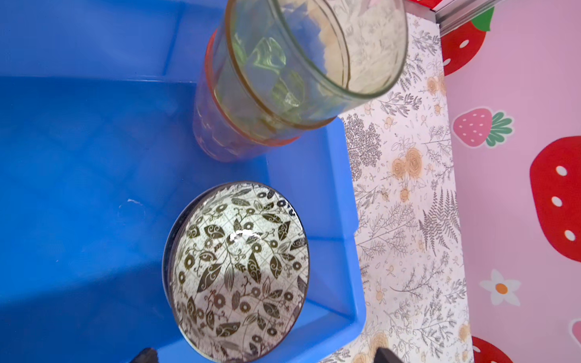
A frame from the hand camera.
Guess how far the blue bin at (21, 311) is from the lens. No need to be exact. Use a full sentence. In this image, the depth of the blue bin at (21, 311) is roughly 0.16 meters.
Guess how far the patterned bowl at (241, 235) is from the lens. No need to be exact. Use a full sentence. In this image, the depth of the patterned bowl at (241, 235) is roughly 0.23 meters.
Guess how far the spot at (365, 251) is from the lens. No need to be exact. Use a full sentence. In this image, the depth of the spot at (365, 251) is roughly 0.37 meters.
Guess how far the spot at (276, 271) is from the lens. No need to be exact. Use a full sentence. In this image, the depth of the spot at (276, 271) is roughly 0.24 meters.
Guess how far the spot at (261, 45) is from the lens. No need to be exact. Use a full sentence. In this image, the depth of the spot at (261, 45) is roughly 0.12 meters.
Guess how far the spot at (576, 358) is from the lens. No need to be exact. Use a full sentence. In this image, the depth of the spot at (576, 358) is roughly 0.44 meters.
